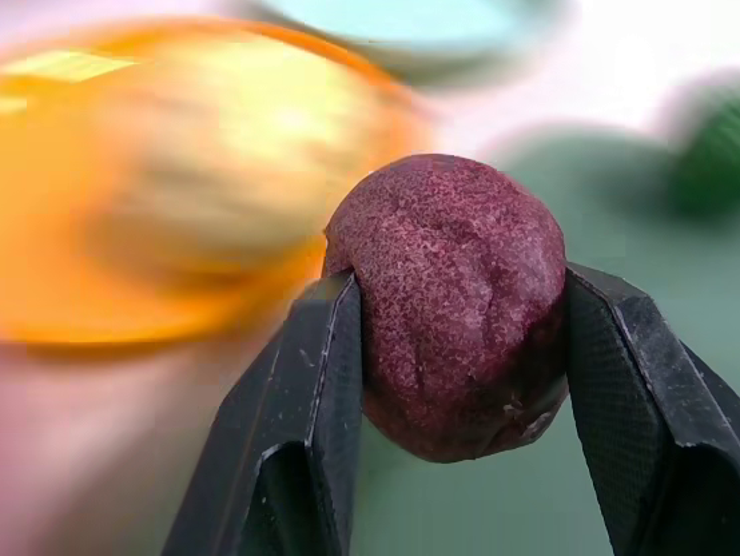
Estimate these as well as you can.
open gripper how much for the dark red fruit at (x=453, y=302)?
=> To grasp the dark red fruit at (x=453, y=302), the gripper must open about 3.8 centimetres.
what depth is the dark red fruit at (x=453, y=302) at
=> From the lens, the dark red fruit at (x=453, y=302) is about 8.9 centimetres away.
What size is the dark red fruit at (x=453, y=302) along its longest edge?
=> Judging from the image, the dark red fruit at (x=453, y=302) is about 6.0 centimetres long.
